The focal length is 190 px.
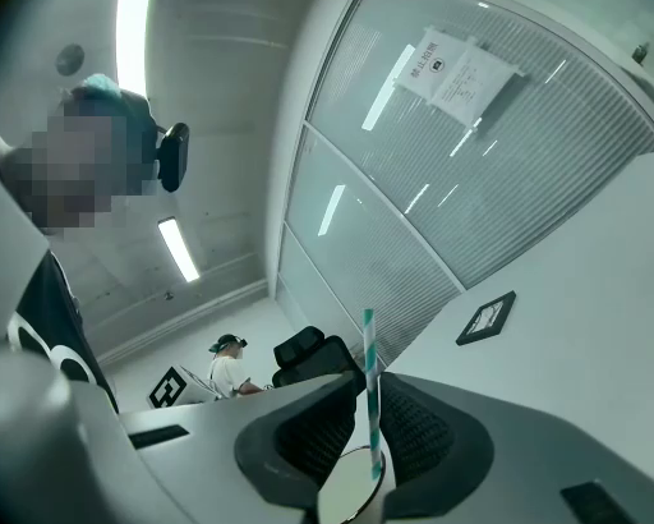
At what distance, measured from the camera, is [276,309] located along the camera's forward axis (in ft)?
11.859

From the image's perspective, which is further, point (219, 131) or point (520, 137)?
point (219, 131)

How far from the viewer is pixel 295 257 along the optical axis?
2263mm

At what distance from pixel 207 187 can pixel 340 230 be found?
2152 mm

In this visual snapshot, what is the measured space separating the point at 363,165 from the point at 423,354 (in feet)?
3.411

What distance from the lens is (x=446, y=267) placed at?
2.724 feet

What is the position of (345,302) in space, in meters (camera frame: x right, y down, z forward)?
(0.162, 0.363, 1.704)

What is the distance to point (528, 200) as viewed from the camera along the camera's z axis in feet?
1.518

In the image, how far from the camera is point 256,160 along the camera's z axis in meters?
2.277

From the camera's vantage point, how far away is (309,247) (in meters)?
1.907

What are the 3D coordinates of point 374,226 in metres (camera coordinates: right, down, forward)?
(0.289, -0.219, 1.150)

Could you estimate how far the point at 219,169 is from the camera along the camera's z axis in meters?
2.349

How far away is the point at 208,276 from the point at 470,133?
148.03 inches

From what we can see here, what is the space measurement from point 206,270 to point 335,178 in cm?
291.5

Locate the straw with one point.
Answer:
[369, 371]

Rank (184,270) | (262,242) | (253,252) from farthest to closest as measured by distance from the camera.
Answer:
(253,252) > (262,242) > (184,270)

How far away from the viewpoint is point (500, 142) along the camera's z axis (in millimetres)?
484

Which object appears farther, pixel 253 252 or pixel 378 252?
pixel 253 252
